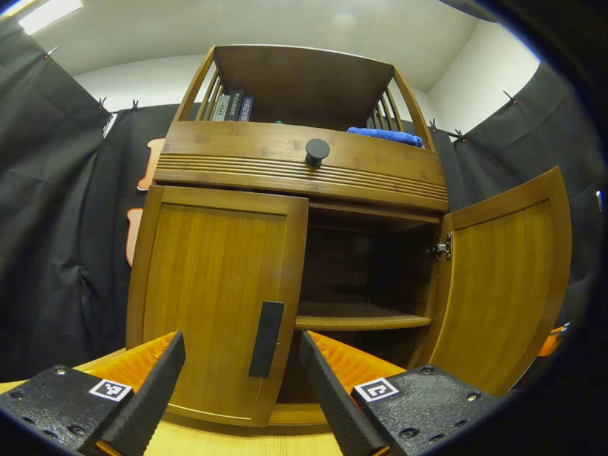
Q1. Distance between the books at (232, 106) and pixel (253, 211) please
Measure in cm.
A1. approximately 42.5 cm

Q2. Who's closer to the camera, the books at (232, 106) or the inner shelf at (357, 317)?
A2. the inner shelf

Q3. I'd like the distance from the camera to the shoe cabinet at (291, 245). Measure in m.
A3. approximately 0.325 m

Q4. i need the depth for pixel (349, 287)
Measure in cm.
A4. approximately 68.7 cm

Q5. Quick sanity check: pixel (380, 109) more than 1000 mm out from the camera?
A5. no

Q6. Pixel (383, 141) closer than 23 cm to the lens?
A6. no

